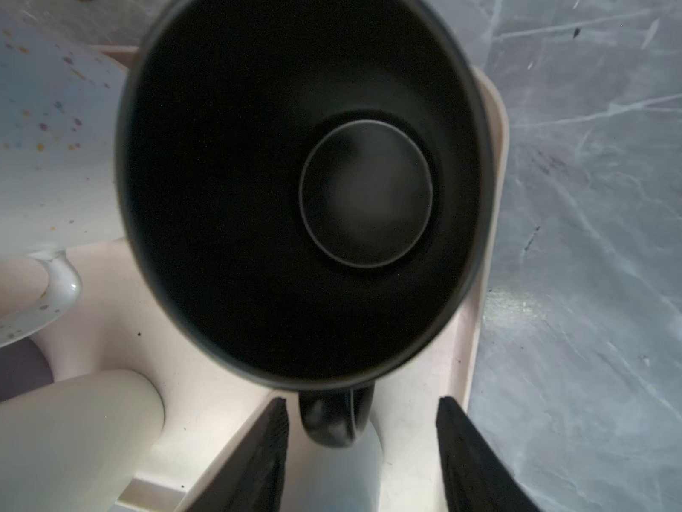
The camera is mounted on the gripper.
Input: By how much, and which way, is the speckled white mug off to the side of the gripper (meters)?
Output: 0.106m to the left, approximately.
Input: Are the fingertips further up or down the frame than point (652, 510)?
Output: In the frame, the fingertips appear further up.
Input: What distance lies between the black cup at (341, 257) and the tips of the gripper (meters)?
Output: It measures 0.075m.
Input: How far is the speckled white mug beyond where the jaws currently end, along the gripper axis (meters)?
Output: Looks like 0.047m.
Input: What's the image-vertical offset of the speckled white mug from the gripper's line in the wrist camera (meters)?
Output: 0.089m up.
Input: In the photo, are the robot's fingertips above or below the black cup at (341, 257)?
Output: The robot's fingertips appear below the black cup at (341, 257) in the photo.
